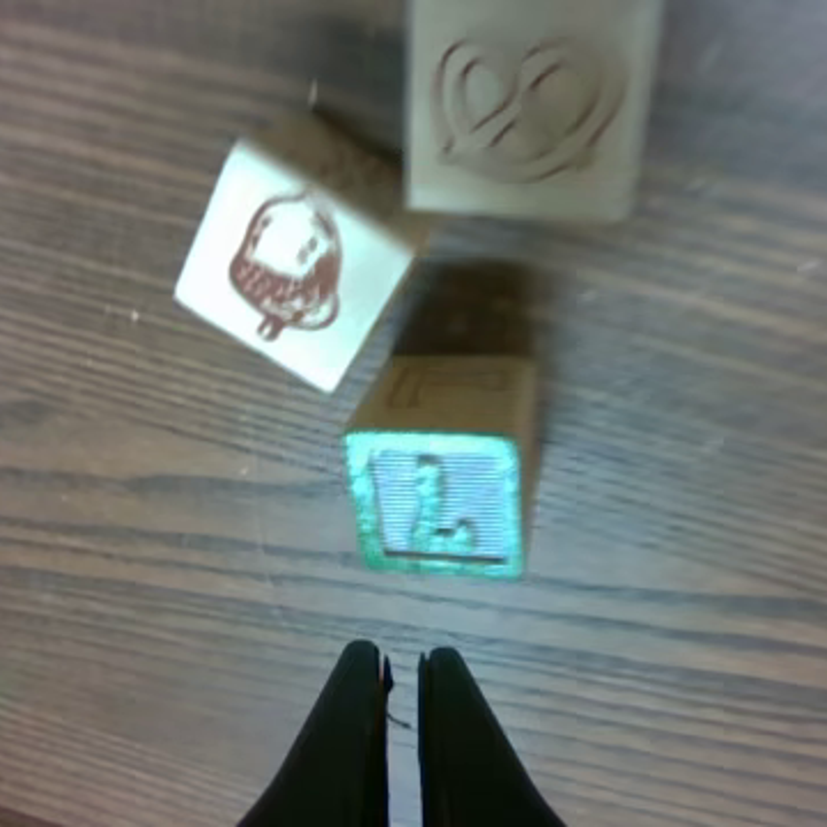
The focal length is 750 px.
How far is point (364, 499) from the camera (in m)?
0.128
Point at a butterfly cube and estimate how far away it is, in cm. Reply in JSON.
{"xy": [529, 67], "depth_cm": 9.2}
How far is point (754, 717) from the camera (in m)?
0.174
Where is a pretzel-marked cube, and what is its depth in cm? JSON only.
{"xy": [442, 428], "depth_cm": 12.0}
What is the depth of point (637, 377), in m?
0.140
